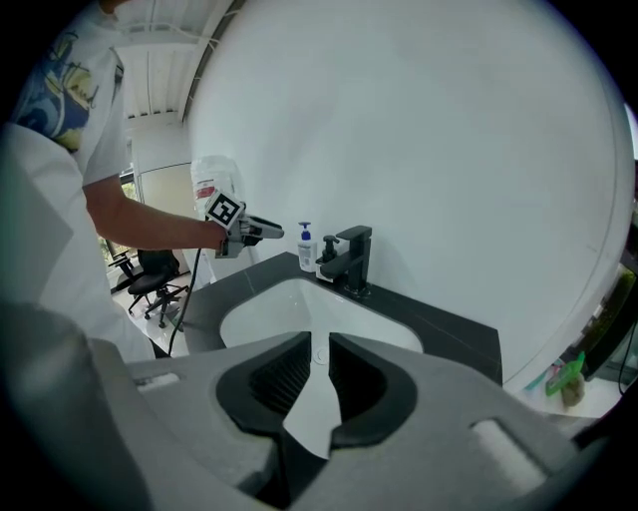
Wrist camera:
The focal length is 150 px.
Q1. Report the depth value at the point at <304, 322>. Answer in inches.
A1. It's roughly 18.4 in from the lens.

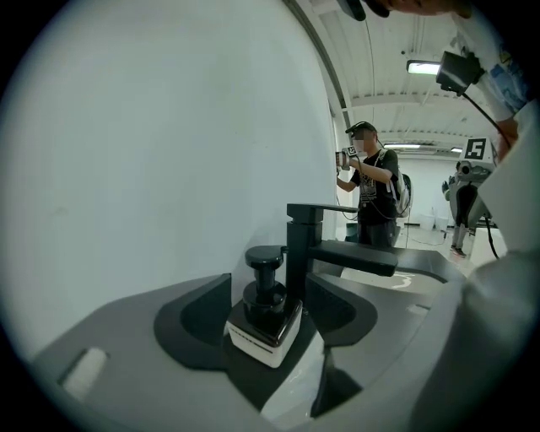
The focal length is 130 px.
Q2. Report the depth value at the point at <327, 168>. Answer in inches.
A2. It's roughly 21.4 in from the lens.

